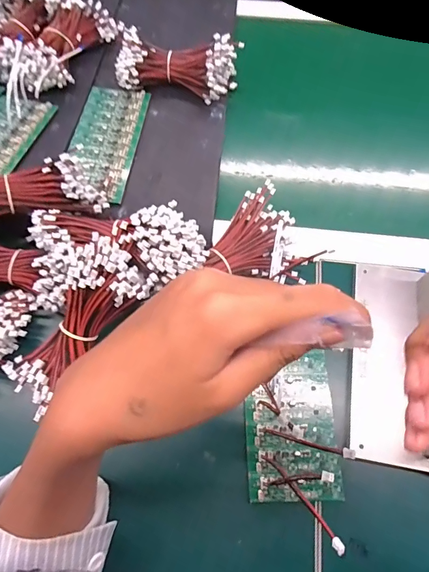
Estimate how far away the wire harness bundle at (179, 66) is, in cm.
52.1
